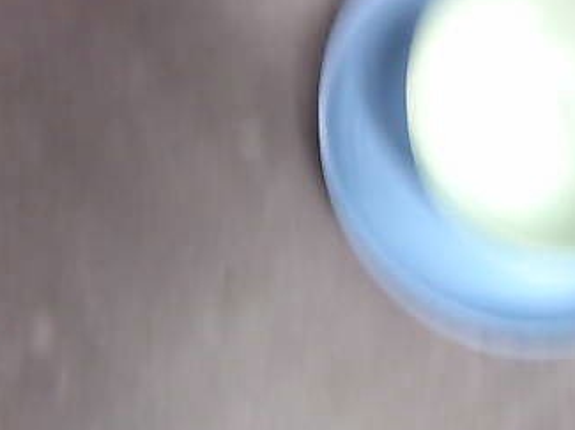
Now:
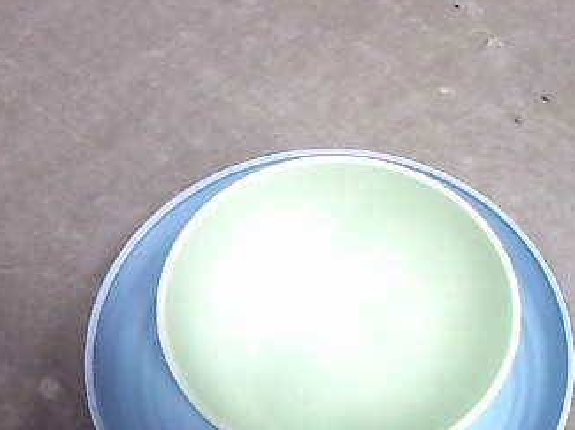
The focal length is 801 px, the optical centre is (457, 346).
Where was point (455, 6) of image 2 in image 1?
out of view
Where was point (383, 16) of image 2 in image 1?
out of view
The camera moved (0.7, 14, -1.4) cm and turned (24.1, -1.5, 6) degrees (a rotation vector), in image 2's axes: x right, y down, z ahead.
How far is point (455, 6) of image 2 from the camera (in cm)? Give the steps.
Match in image 1: out of view, so can't triangulate
Depth by eye ≈ 47.2 cm
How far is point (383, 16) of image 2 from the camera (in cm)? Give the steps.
Match in image 1: out of view, so can't triangulate
Depth by eye ≈ 46.0 cm
